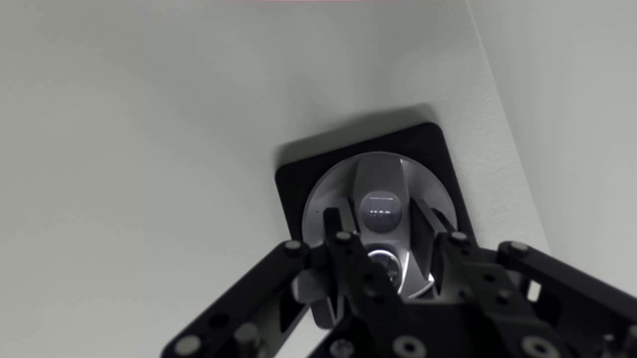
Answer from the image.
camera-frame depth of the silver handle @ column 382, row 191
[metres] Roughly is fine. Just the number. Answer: 0.16
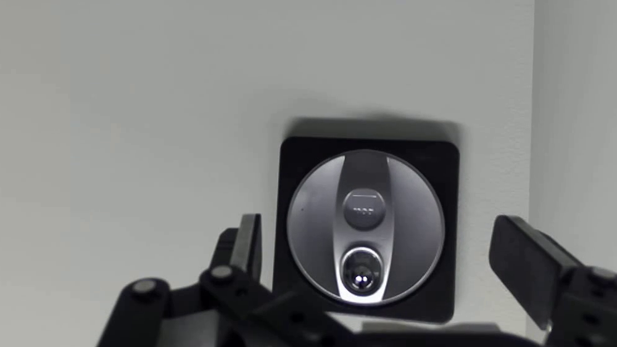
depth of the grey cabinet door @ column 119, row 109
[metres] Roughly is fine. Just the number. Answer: 0.24
